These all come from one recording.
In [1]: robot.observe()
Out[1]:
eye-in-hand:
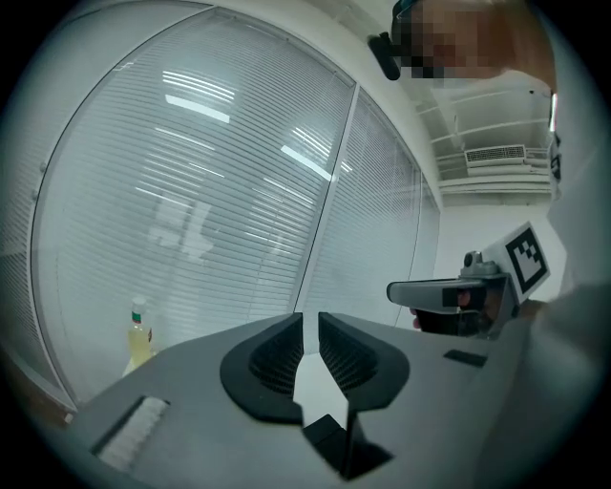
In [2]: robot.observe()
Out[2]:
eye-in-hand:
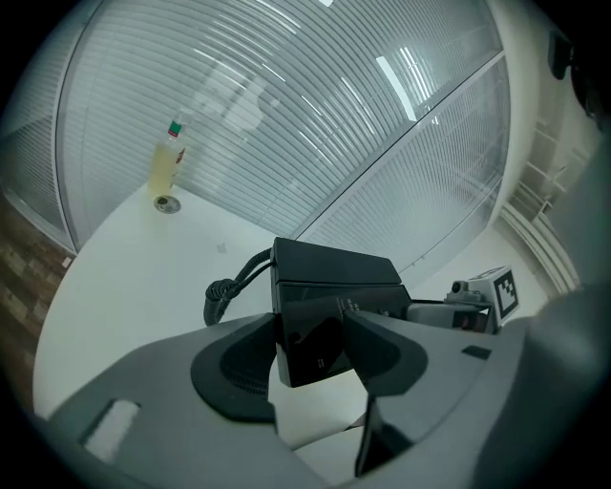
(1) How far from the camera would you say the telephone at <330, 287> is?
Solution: about 10.8 centimetres
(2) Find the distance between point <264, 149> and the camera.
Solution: about 35.3 centimetres
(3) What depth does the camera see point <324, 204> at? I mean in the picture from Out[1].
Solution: about 55.4 centimetres
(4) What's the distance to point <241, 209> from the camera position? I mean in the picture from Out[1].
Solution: about 42.2 centimetres
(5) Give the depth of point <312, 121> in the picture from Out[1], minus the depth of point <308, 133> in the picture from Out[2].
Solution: 16.1 centimetres
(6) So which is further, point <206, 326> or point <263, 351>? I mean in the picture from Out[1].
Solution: point <206, 326>
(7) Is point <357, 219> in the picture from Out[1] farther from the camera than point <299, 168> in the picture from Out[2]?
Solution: yes
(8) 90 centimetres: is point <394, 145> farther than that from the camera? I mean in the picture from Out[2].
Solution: no
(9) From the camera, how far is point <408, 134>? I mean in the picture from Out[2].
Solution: about 34.9 centimetres
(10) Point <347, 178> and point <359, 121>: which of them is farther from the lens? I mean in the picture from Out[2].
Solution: point <347, 178>
